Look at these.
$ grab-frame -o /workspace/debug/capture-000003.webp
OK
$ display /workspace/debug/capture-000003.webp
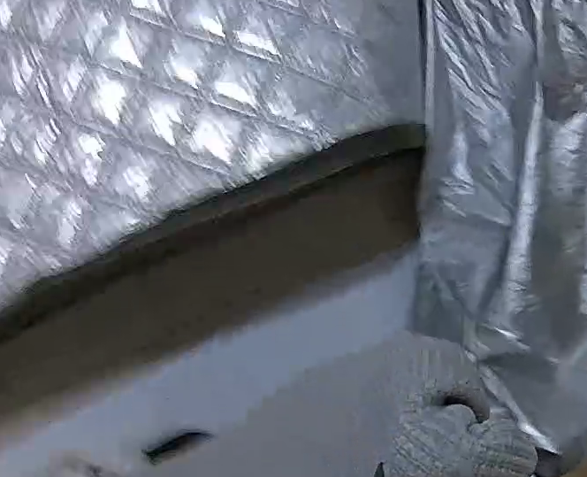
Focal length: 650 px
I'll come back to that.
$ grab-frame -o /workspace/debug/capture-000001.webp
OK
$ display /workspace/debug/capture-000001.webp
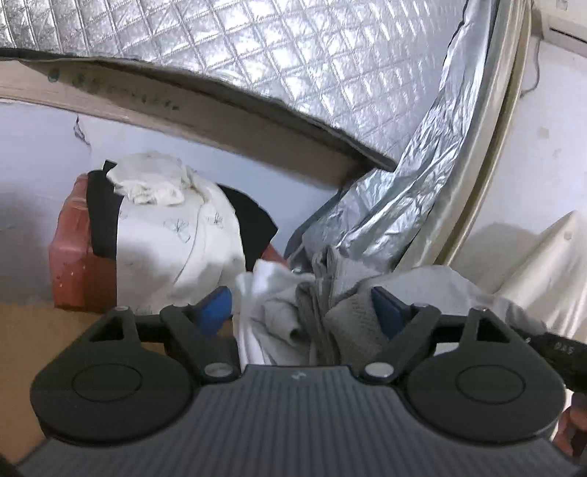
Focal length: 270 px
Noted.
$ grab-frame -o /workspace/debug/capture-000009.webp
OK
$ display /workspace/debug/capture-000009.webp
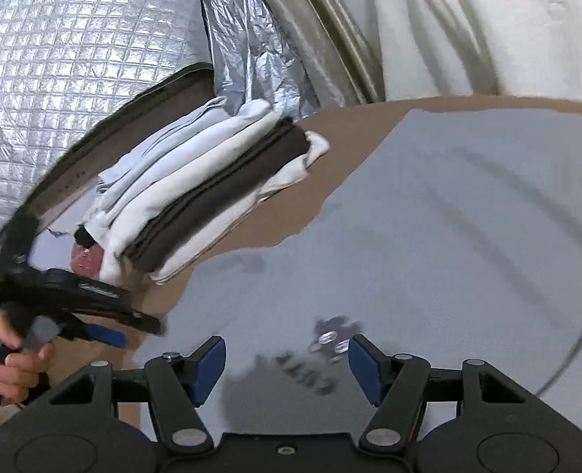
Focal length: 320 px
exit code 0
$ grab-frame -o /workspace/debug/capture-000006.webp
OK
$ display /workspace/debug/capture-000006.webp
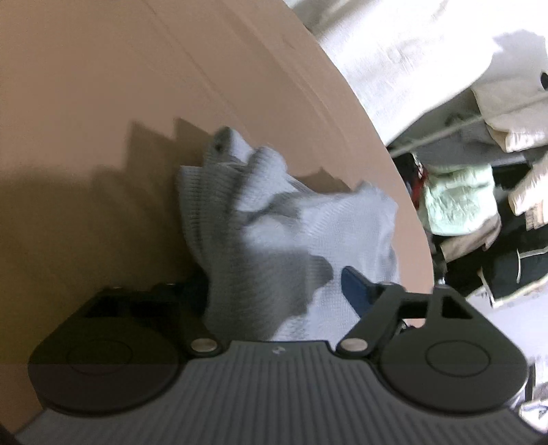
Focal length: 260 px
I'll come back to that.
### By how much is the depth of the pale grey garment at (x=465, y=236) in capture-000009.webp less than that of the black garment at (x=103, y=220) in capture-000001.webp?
6.9 cm.

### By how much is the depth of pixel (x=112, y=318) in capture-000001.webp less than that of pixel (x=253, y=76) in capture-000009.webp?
101.9 cm.

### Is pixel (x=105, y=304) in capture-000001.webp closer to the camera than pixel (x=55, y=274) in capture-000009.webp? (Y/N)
N.

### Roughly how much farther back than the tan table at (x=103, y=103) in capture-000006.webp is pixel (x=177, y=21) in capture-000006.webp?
Approximately 7.2 cm.

